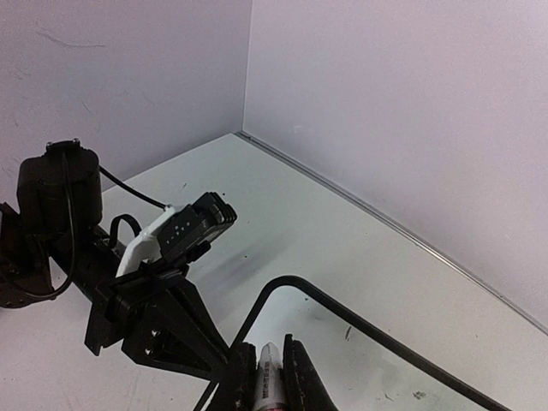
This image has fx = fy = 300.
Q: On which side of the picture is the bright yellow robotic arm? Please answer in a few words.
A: The left, but it is black, not yellow
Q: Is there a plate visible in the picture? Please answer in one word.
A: No
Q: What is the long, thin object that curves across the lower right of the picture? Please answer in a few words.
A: A black cable
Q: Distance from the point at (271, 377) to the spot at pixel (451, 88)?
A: 45.4cm
